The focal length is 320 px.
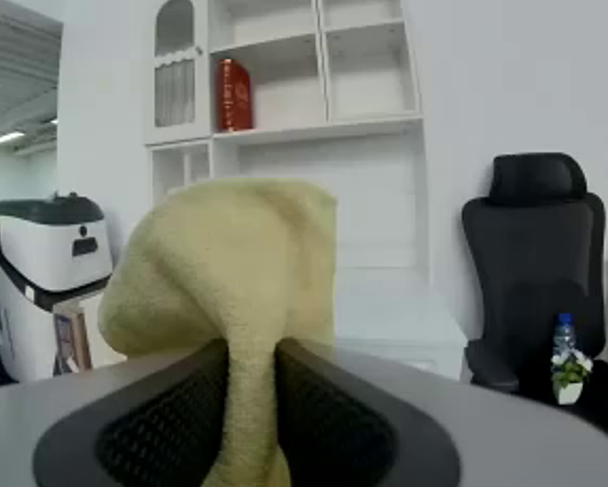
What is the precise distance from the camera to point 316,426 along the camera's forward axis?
3.65 inches

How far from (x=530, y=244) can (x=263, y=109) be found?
43.05 inches

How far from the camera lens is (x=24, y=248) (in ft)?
3.36

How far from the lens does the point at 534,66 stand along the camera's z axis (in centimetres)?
94.7

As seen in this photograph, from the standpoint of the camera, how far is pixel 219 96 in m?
1.00

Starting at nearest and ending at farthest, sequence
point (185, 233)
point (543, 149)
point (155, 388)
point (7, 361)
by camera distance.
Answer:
point (155, 388) → point (185, 233) → point (543, 149) → point (7, 361)

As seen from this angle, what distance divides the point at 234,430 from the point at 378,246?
1.15m

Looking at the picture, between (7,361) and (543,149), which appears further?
(7,361)

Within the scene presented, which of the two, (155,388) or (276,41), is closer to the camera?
(155,388)

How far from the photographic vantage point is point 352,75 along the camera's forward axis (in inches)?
44.07

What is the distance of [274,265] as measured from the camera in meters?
0.11

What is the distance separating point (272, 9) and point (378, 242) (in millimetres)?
1038

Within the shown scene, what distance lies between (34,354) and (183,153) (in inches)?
41.09

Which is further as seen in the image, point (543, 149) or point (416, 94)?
point (543, 149)

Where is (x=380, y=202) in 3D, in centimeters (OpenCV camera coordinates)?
(28.6, -14.9, 118.2)

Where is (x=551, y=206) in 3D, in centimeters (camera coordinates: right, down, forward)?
(84.8, -9.8, 96.8)

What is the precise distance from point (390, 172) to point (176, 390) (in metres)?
1.17

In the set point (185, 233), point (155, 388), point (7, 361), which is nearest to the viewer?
point (155, 388)

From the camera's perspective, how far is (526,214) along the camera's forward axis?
3.245ft

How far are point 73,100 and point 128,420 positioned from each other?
2.17 meters

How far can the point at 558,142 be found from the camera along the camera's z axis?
980mm

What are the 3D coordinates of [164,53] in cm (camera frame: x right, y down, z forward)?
(-51.4, -69.9, 98.5)

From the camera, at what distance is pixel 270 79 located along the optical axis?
1.17 m
